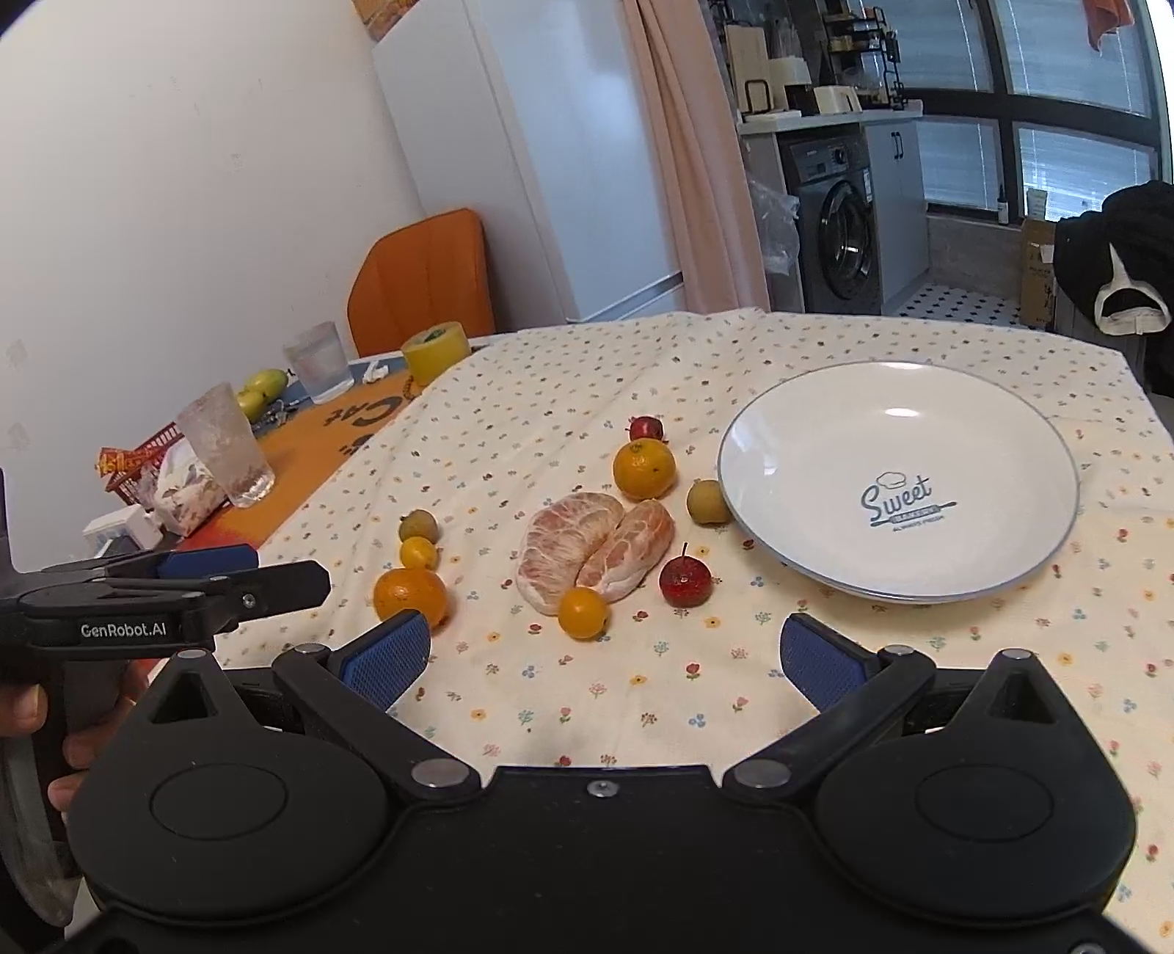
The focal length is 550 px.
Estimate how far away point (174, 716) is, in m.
0.061
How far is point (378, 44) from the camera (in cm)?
97.1
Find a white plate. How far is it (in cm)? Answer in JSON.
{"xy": [894, 481], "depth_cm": 29.2}
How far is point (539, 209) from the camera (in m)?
0.986
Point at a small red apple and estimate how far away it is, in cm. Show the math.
Position in the image: (687, 581)
Endpoints: (666, 562), (703, 602)
Size in pixels = sqrt((703 - 666)^2 + (602 - 562)^2) = 54 px
Real size ≈ 2.7 cm
Distance from the camera = focal length * real size / size in pixels = 550 * 2.7 / 54 = 27.5 cm
